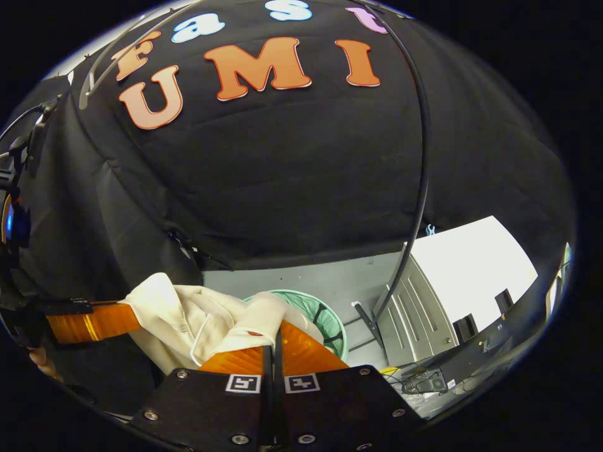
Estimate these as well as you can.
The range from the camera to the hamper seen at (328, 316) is 544mm.
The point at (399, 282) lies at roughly 676mm from the camera.
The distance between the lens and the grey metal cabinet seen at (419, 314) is 517mm.
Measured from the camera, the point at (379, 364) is 763mm away.
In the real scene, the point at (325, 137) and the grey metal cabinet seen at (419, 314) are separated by 834mm, point to point.
